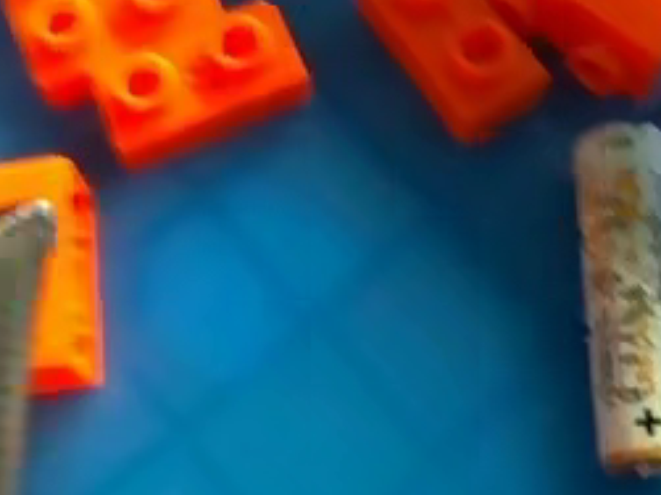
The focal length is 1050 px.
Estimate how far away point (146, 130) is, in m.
0.158
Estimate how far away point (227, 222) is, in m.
0.158
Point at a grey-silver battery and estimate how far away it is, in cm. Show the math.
Location: (646, 372)
Edges: (621, 126), (656, 472)
Apparent size = sqrt((656 - 621)^2 + (472 - 126)^2) = 348 px
Real size: about 4.8 cm
Distance = focal length * real size / apparent size = 1050 * 4.8 / 348 = 14.5 cm
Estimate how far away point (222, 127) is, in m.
0.162
